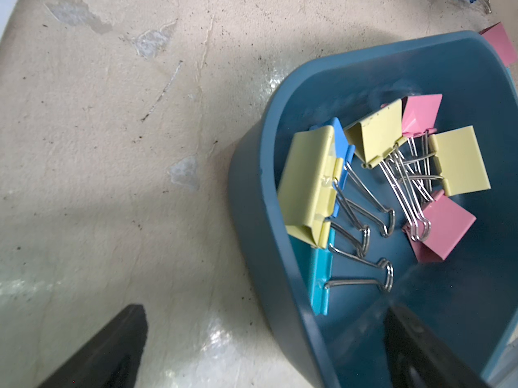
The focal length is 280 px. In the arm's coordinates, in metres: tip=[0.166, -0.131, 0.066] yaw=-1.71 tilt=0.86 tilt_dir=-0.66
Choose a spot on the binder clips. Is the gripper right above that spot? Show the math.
Binder clips: at (307, 183)
Going straight down, the gripper lands at: (221, 293)
Gap right in the picture ≈ 0.028 m
Gap up in the picture ≈ 0.050 m
Picture right, in the arm's axes = (cos(yaw), sin(yaw)) = (cos(-1.71), sin(-1.71)) = (-0.139, -0.990)
Picture up, in the arm's axes = (-sin(yaw), cos(yaw)) = (0.990, -0.139)
Move = gap right × picture right + gap up × picture up = 0.028 × (-0.139, -0.990) + 0.050 × (0.990, -0.139) = (0.046, -0.035) m
Target = tip + move = (0.166, -0.131) + (0.046, -0.035) = (0.212, -0.166) m
Distance to move = √(0.046² + (-0.035)²) = 0.058 m
Lined up (within 0.02 m)? 0.058 ≥ 0.02, so no
